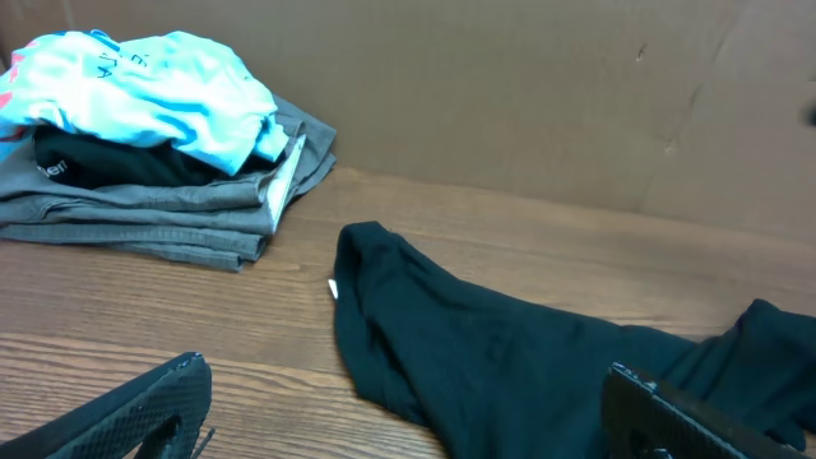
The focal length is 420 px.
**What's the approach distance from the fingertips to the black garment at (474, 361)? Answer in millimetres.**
160

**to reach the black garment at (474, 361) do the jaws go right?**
yep

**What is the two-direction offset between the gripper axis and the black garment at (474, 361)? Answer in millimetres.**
right 48, then down 147

